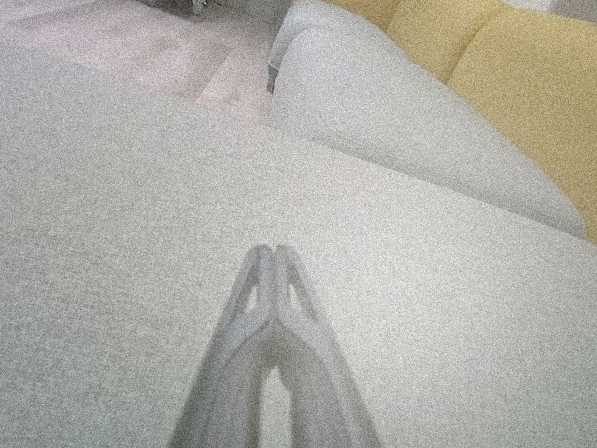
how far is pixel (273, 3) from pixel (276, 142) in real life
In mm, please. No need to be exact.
Around 3373 mm.
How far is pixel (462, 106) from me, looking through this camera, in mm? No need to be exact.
Around 1092 mm.
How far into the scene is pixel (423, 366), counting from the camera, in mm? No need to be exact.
Around 227 mm.
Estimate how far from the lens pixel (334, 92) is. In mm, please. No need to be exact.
Around 790 mm.
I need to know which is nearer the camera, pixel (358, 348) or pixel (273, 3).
Pixel (358, 348).
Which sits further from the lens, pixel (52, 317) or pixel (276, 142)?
Pixel (276, 142).
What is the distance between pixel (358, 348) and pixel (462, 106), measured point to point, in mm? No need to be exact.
Around 1022 mm.
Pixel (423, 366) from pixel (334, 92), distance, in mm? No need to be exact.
Around 648 mm.
